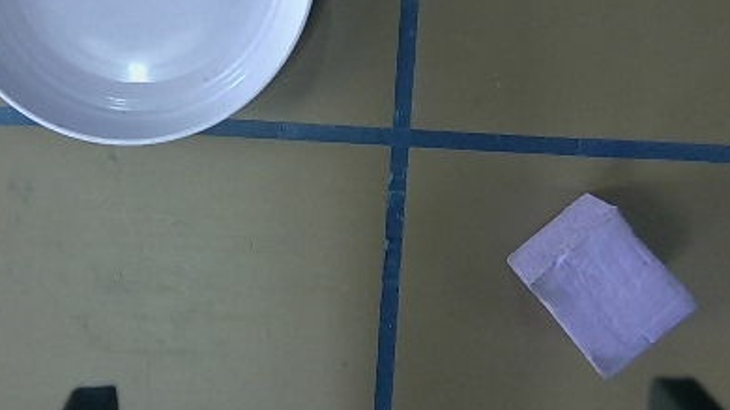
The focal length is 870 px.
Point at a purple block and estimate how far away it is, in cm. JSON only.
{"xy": [614, 298], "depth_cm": 42.0}
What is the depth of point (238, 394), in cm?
48.3
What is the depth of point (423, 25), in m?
0.47
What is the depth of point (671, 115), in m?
0.47
